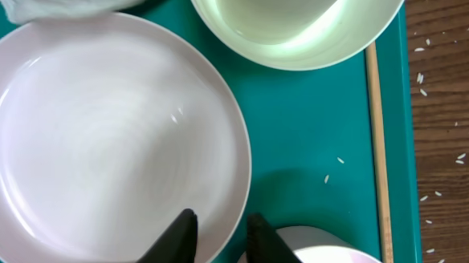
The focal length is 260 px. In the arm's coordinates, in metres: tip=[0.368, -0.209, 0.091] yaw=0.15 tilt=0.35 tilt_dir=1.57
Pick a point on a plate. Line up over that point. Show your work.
Plate: at (106, 136)
Spot straight below the gripper: (213, 163)
Offset right in the image ≈ -0.075 m
Offset up in the image ≈ 0.019 m
Image right, in the arm's axes = (cos(yaw), sin(yaw)) = (cos(0.15), sin(0.15)) = (0.989, 0.149)
Image up, in the arm's axes = (-sin(yaw), cos(yaw)) = (-0.149, 0.989)
Move = offset right × image right + offset up × image up = -0.075 × (0.989, 0.149) + 0.019 × (-0.149, 0.989) = (-0.077, 0.008) m
Target = tip + move = (0.368, -0.209) + (-0.077, 0.008) = (0.291, -0.201) m
Length of the move = √((-0.077)² + 0.008²) = 0.077 m
Lined up before the move (within 0.02 m)? 0.077 ≥ 0.02, so no
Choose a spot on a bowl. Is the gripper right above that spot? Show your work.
Bowl: at (332, 38)
Spot straight below the gripper: (213, 163)
Offset right in the image ≈ 0.075 m
Offset up in the image ≈ 0.086 m
Image right, in the arm's axes = (cos(yaw), sin(yaw)) = (cos(0.15), sin(0.15)) = (0.989, 0.149)
Image up, in the arm's axes = (-sin(yaw), cos(yaw)) = (-0.149, 0.989)
Move = offset right × image right + offset up × image up = 0.075 × (0.989, 0.149) + 0.086 × (-0.149, 0.989) = (0.061, 0.096) m
Target = tip + move = (0.368, -0.209) + (0.061, 0.096) = (0.429, -0.113) m
Length of the move = √(0.061² + 0.096²) = 0.114 m
Lined up (within 0.02 m)? 0.114 ≥ 0.02, so no
